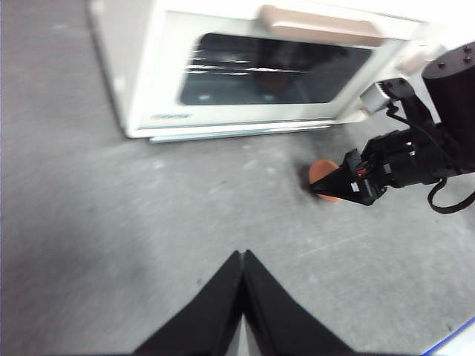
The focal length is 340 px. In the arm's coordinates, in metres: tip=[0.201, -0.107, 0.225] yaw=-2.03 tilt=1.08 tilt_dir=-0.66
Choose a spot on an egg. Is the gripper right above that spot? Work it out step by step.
Egg: at (324, 173)
Where the gripper would land: below the image
Offset right in the image ≈ 0.177 m
Offset up in the image ≈ 0.231 m
Image right, in the arm's axes = (cos(yaw), sin(yaw)) = (cos(-2.03), sin(-2.03)) = (-0.443, -0.896)
Image up, in the arm's axes = (-sin(yaw), cos(yaw)) = (0.896, -0.443)
Move = offset right * image right + offset up * image up = 0.177 * (-0.443, -0.896) + 0.231 * (0.896, -0.443) = (0.129, -0.261) m
New position = tip + move = (0.201, -0.107) + (0.129, -0.261) = (0.330, -0.368) m
Length of the move = sqrt(0.129^2 + (-0.261)^2) = 0.291 m
Lined up (within 0.02 m)? 0.291 >= 0.02, so no
